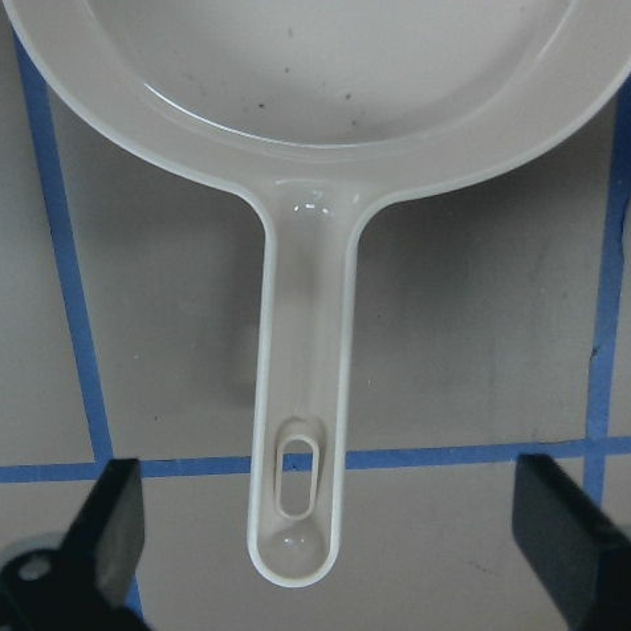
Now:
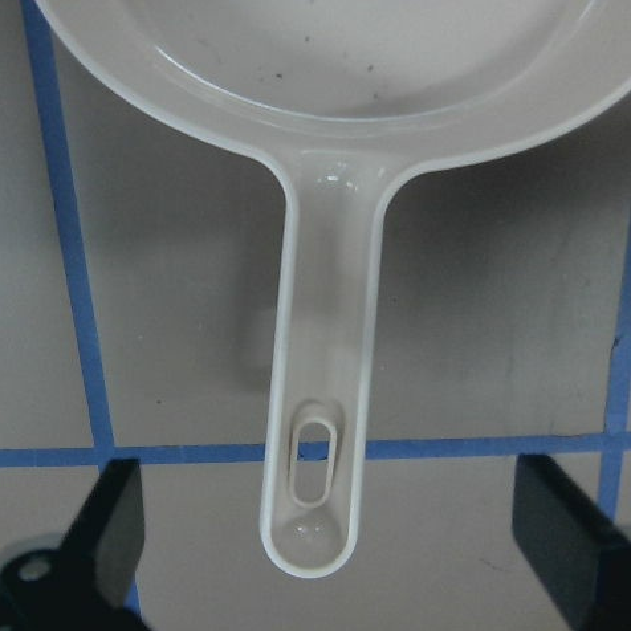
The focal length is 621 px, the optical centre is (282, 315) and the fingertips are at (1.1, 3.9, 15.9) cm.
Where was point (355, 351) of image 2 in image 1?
[334, 371]
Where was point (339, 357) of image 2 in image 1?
[319, 377]
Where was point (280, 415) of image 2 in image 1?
[264, 433]
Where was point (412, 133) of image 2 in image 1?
[388, 159]
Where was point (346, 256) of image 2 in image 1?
[323, 280]
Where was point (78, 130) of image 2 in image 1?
[72, 162]
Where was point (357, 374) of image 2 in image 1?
[335, 393]
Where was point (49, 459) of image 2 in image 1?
[52, 474]
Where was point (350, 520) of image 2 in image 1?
[332, 532]
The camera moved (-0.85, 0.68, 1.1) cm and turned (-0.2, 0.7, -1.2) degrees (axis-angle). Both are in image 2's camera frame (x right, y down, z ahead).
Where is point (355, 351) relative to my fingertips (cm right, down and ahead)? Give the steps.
Match in image 1: (334, 371)
Lens distortion: small
Without the rotation = (334, 371) rotated by (0.2, -0.7, 1.2) degrees = (325, 370)
Parallax in x = 325 − 355 = -30 px
Pixels from centre = 325 − 282 = 43 px
Depth = (focal length × move right − pixels from centre × move ahead) / parallax = (621 × (-0.85) − 43 × 1.1) / (-30) = (-527.85 − 47.3) / (-30) = -575.15 / (-30) = 19.2 cm
Right of the camera = (x − centre x) × depth / focal length = (355 − 282) × 19.2 / 621 = 2.3 cm
Down from the camera = (y − centre y) × depth / focal length = (351 − 315) × 19.2 / 621 = 1.1 cm
Offset = (right, down, depth) − fingertips = (2.3, 1.1, 19.2) − (1.1, 3.9, 15.9) = (1.2, -2.8, 3.3) cm
Is that point where the fingertips would close? no
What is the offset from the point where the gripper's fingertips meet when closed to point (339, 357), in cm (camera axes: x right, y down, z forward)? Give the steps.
Match in image 1: (319, 377)
Lens distortion: small
Without the rotation = (319, 377) rotated by (0.2, -0.7, 1.2) degrees = (310, 375)
Parallax in x = 310 − 339 = -29 px
Pixels from centre = 310 − 282 = 28 px
Depth = (focal length × move right − pixels from centre × move ahead) / parallax = (621 × (-0.85) − 28 × 1.1) / (-29) = (-527.85 − 30.8) / (-29) = -558.65 / (-29) = 19.3 cm
Right of the camera = (x − centre x) × depth / focal length = (339 − 282) × 19.3 / 621 = 1.8 cm
Down from the camera = (y − centre y) × depth / focal length = (357 − 315) × 19.3 / 621 = 1.3 cm
Offset = (right, down, depth) − fingertips = (1.8, 1.3, 19.3) − (1.1, 3.9, 15.9) = (0.7, -2.6, 3.4) cm
Is that point where the fingertips would close? no
